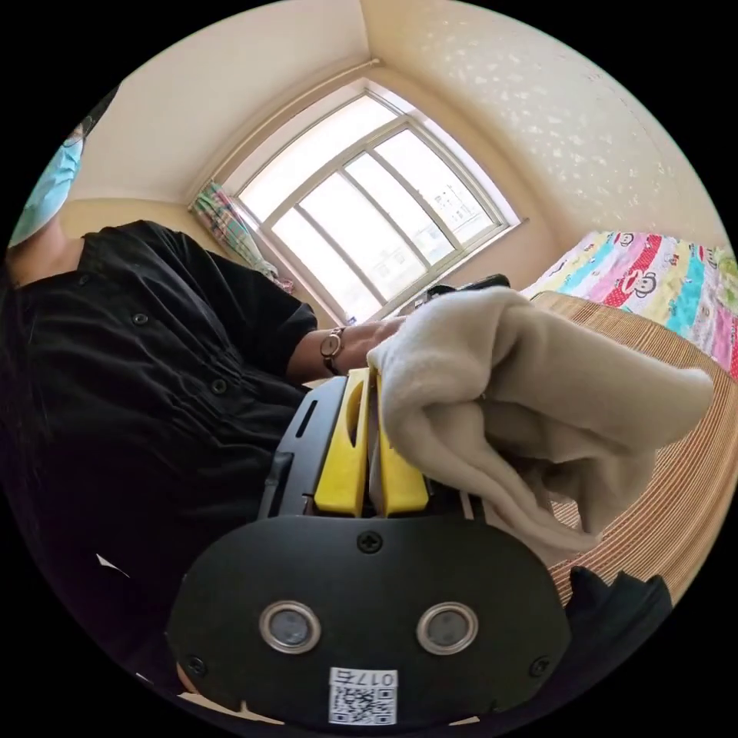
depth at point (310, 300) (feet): 5.5
